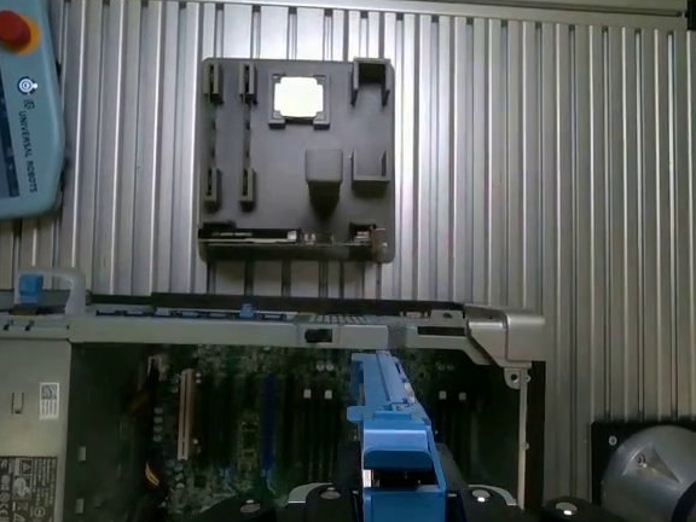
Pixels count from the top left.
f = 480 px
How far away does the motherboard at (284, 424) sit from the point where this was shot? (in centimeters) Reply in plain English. In this image, the depth of the motherboard at (284, 424) is roughly 47.7cm.
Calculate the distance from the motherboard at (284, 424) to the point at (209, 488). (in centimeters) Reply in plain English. Measured in 3D, the distance from the motherboard at (284, 424) to the point at (209, 488) is 9.8cm.
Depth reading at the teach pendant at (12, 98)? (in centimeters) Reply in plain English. The distance from the camera to the teach pendant at (12, 98) is 46.7cm.
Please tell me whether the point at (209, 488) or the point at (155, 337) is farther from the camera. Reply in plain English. Between the point at (209, 488) and the point at (155, 337), the object deeper in the scene is the point at (209, 488).
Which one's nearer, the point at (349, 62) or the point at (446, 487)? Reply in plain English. Out of the point at (349, 62) and the point at (446, 487), closest to the camera is the point at (446, 487).
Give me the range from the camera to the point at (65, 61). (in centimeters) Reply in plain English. Along the camera's viewing axis, the point at (65, 61) is 50.9cm out.
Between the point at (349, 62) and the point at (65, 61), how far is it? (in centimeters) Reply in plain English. Going straight from the point at (65, 61) to the point at (349, 62) covers 30.1cm.
